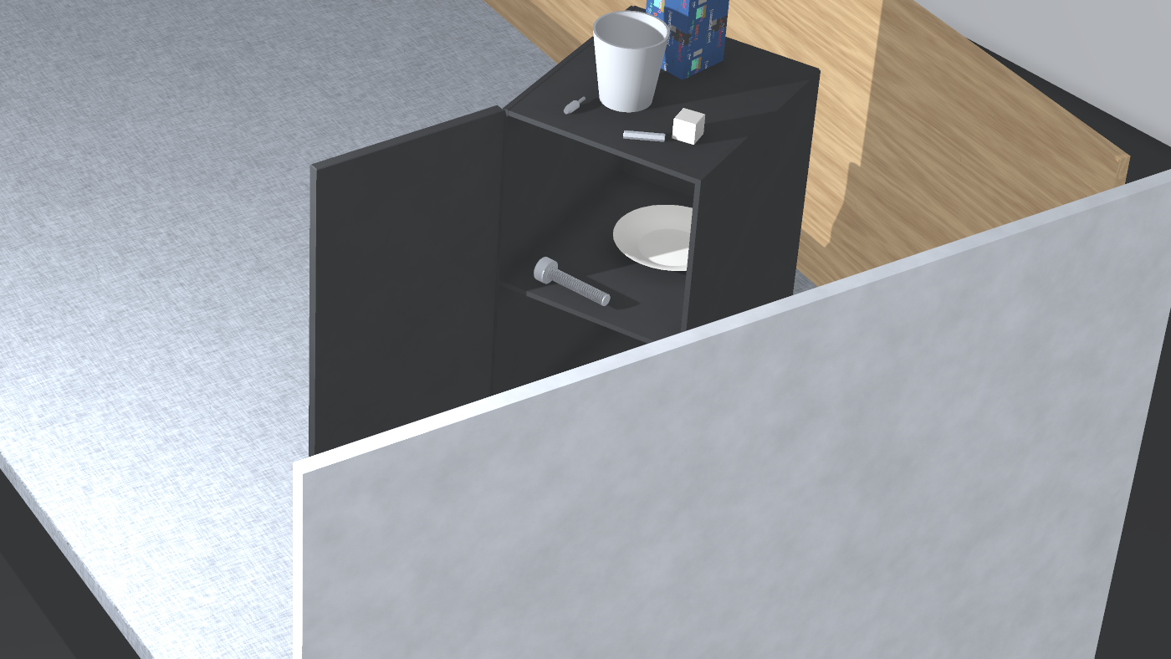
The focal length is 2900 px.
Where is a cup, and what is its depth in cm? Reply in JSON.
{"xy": [628, 58], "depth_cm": 336.4}
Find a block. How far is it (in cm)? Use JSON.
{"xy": [688, 126], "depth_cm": 335.9}
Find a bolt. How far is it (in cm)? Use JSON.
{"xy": [552, 273], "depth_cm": 353.5}
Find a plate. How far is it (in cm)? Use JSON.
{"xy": [656, 236], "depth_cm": 364.3}
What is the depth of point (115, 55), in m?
4.417
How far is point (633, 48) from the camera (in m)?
3.357
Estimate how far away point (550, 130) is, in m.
3.390
